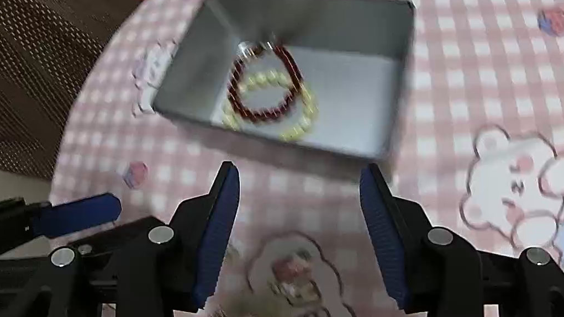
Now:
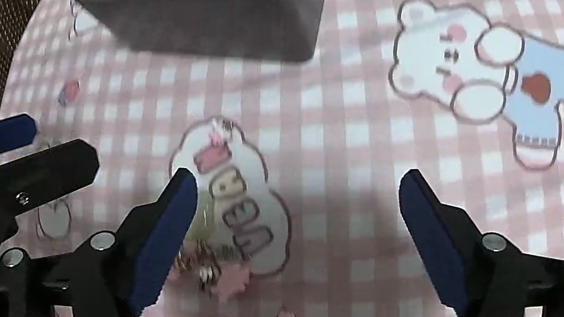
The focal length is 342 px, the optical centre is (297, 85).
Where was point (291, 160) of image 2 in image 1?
[365, 277]
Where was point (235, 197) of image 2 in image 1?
[309, 305]
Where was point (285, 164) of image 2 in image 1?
[359, 280]
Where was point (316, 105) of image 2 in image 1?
hidden
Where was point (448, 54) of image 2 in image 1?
[515, 185]
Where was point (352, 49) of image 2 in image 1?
[429, 178]
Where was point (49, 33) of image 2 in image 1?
[111, 101]
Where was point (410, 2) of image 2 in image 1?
[486, 129]
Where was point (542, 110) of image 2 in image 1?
out of view
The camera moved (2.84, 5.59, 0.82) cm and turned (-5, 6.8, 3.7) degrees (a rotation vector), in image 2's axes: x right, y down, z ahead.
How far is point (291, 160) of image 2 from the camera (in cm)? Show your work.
Match in image 1: (365, 277)
Lens distortion: too large to triangulate
Depth by eye ≈ 18.0 cm
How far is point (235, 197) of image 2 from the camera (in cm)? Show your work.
Match in image 1: (309, 305)
Lens distortion: too large to triangulate
Depth by eye ≈ 17.8 cm
